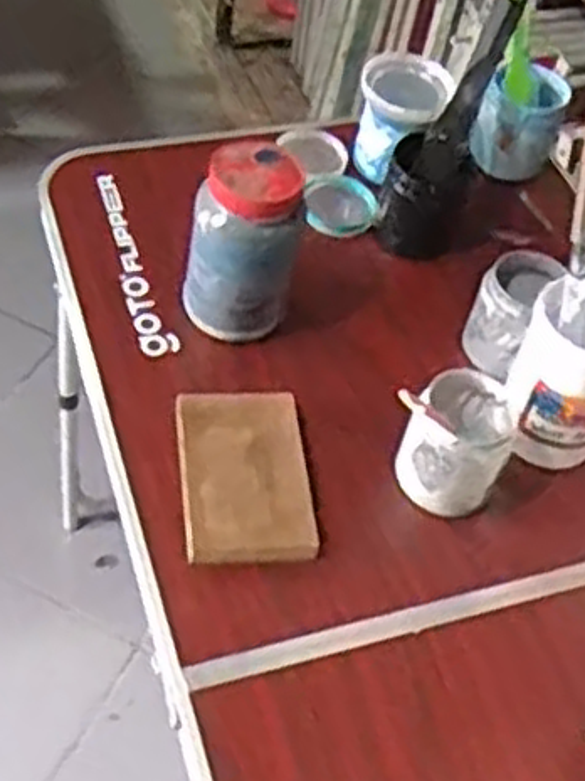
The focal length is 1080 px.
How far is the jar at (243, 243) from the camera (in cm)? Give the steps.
Endpoints: (261, 142), (232, 345)
Actual size: about 18.6 cm
Apparent size = sqrt((261 - 232)^2 + (345 - 142)^2) = 205 px
Distance from the camera = focal length * actual size / apparent size = 1080 * 18.6 / 205 = 98.0 cm
